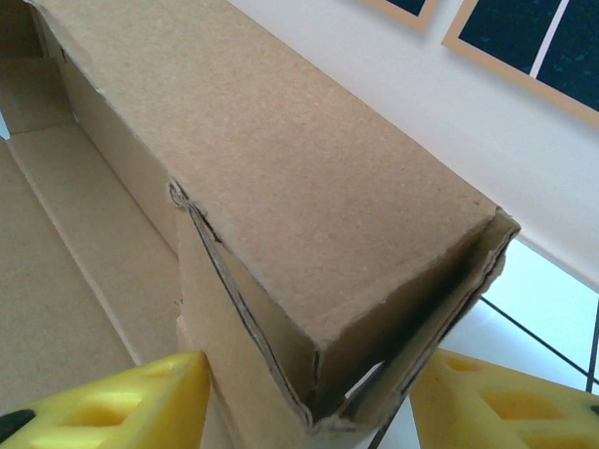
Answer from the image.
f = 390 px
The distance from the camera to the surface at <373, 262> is 67 millimetres.
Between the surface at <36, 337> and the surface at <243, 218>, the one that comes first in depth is the surface at <243, 218>.
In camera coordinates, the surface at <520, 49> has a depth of 321 millimetres.
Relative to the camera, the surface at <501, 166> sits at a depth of 367 millimetres.
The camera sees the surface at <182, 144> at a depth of 77 millimetres.
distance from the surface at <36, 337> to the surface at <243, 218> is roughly 142 millimetres
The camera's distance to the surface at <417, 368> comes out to 69 millimetres.
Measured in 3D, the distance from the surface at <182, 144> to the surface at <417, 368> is 62 millimetres.
